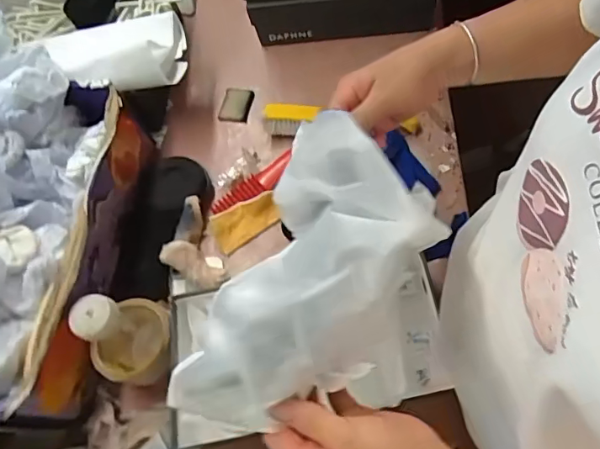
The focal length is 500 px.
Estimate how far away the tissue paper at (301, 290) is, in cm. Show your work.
Edge pixels: (350, 115), (194, 416)
Physical span: about 25.0 cm
Apparent span = sqrt((350 - 194)^2 + (416 - 115)^2) = 339 px
Distance = focal length * physical span / apparent span = 500 * 25.0 / 339 = 36.9 cm
